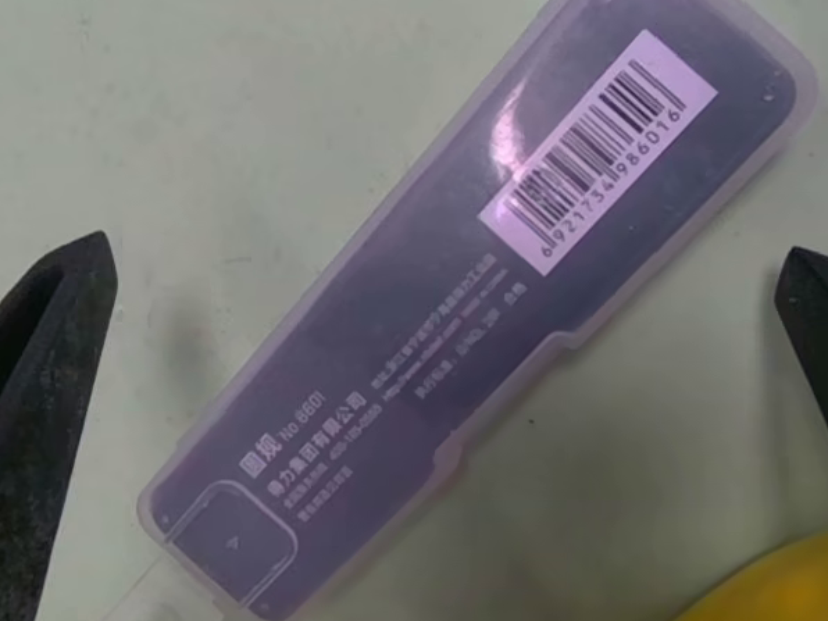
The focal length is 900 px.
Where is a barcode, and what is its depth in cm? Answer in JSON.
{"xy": [645, 99], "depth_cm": 11.9}
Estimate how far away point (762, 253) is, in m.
0.134
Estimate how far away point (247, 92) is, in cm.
14.7
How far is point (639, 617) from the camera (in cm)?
15.4
